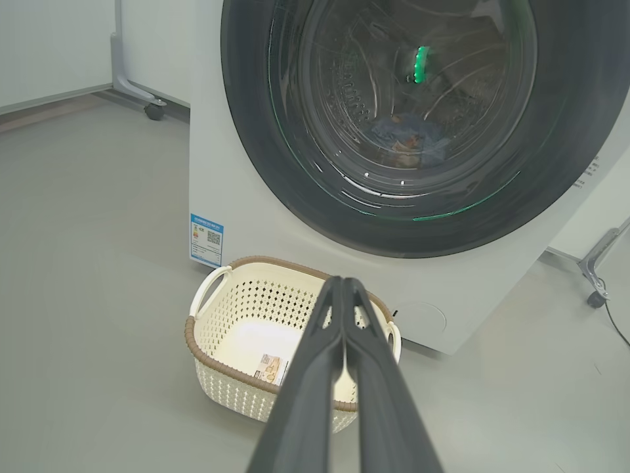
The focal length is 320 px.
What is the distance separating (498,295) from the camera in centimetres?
51.7

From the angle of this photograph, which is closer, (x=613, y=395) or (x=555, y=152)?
(x=555, y=152)

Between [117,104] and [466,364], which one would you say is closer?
[466,364]

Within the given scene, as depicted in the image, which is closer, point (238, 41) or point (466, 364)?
point (238, 41)

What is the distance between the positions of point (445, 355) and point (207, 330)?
0.490 m

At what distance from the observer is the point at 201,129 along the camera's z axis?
20.41 inches

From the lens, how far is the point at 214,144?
52.3cm

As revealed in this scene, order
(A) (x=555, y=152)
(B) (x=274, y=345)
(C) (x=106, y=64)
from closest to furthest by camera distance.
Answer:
(A) (x=555, y=152) → (B) (x=274, y=345) → (C) (x=106, y=64)

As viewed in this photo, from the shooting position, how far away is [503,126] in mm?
409

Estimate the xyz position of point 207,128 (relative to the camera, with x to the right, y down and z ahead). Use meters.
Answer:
(-0.166, -0.166, 0.513)

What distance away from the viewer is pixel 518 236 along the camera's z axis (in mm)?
457

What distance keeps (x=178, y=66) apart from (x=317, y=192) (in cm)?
92.6

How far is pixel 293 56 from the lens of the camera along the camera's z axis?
437 millimetres

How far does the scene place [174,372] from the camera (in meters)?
0.501

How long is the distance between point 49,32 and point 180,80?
1.158ft

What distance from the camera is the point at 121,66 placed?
115.6cm

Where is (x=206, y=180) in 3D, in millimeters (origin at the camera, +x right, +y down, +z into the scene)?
(-183, -93, 562)

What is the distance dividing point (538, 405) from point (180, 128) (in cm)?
137.3

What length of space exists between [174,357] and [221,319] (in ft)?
0.314

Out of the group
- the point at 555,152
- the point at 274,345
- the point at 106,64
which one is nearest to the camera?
the point at 555,152

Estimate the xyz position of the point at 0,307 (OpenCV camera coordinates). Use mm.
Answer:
(-501, 112, 517)

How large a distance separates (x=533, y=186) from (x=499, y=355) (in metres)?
0.493

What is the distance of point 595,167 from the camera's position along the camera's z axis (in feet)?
1.261
